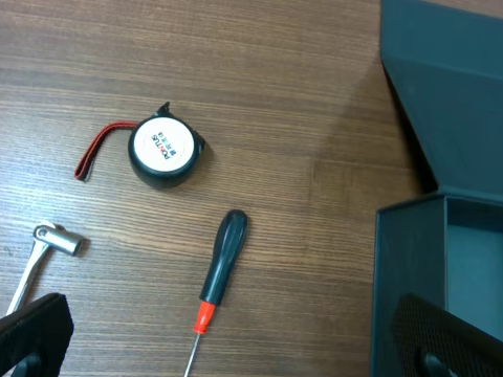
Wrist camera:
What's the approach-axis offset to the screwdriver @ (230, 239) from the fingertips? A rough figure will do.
That'd be 15 centimetres.
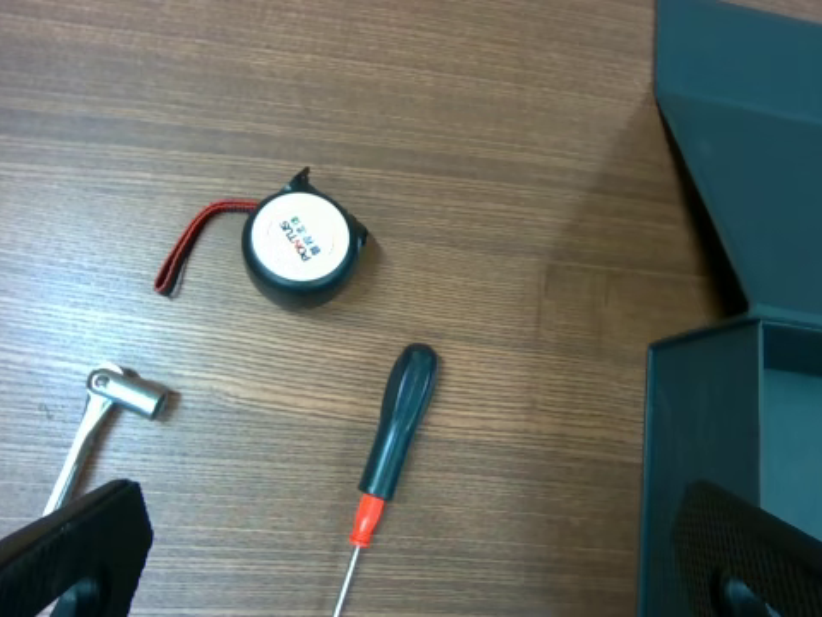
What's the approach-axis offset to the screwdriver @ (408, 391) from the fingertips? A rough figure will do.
That'd be 15 centimetres.
